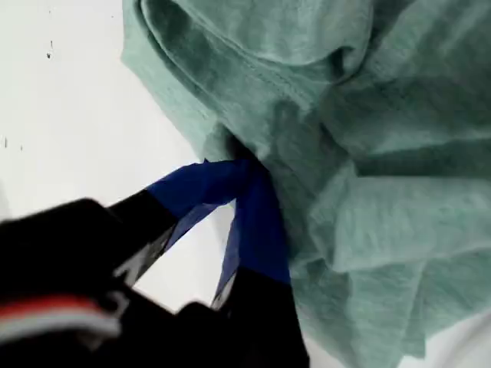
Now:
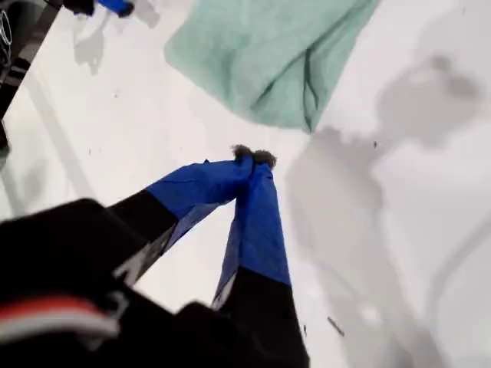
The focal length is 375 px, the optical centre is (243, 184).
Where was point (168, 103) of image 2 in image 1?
[119, 158]
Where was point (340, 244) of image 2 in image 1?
out of view
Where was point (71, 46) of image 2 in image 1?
out of view
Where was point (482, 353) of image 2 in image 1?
out of view
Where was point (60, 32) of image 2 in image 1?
out of view
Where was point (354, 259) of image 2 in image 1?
out of view
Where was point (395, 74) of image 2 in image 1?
out of view
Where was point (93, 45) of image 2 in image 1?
out of view
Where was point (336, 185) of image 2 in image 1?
out of view
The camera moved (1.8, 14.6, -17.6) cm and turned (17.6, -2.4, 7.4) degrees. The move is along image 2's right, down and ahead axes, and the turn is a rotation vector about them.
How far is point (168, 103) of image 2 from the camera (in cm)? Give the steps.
In image 1: (119, 158)
Lens distortion: small
Without the rotation = (119, 158) rotated by (-17.6, 2.4, -7.4) degrees = (138, 290)
Disparity in y = 290 - 103 = 187 px
Pixels from centre = 290 - 184 = 106 px
Depth = (focal length * move down - pixels from centre * move ahead) / disparity = (375 * 14.6 - 106 * (-17.6)) / 187 = (5475 - (-1865.6)) / 187 = 7340.6 / 187 = 39.3 cm
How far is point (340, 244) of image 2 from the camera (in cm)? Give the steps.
In image 1: out of view, so can't triangulate
Estimated depth ~ 29.1 cm
